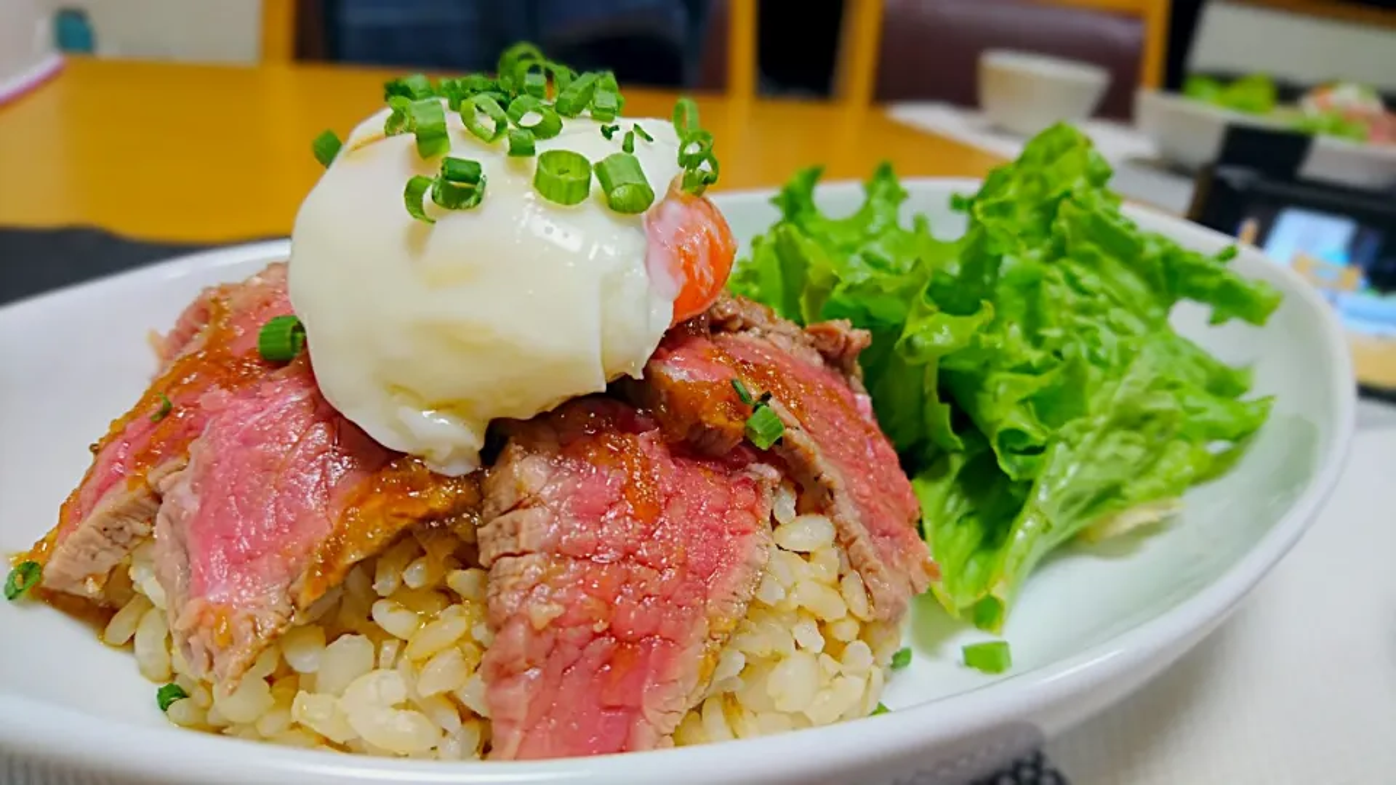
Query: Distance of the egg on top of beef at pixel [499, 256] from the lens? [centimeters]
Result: 19.3 centimeters
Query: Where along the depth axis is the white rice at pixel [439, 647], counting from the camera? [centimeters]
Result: 20.2 centimeters
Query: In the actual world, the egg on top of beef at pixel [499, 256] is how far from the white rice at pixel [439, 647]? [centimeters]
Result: 5.5 centimeters
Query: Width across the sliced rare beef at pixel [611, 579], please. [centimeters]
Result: 3.6 centimeters
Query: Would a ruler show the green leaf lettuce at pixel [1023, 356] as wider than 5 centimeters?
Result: yes
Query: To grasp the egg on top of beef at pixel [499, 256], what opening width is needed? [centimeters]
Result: 5.9 centimeters
